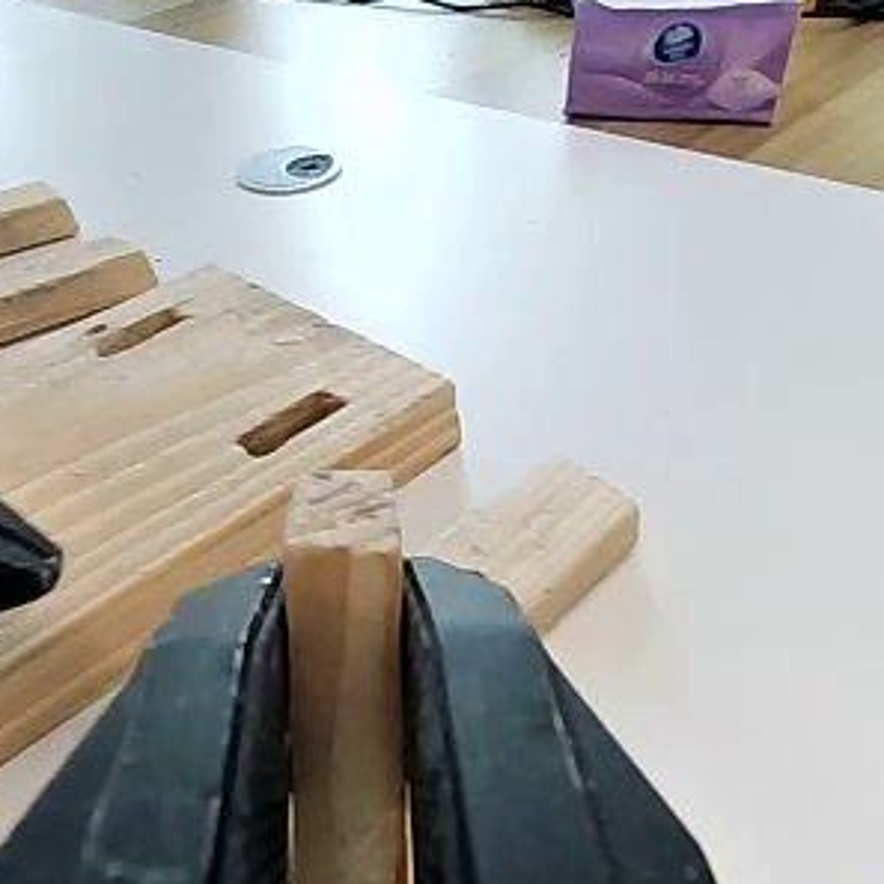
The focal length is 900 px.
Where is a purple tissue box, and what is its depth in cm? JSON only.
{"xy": [686, 46], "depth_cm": 50.6}
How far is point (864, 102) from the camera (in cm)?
53.7
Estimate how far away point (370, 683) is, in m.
0.093
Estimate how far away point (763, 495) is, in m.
0.279
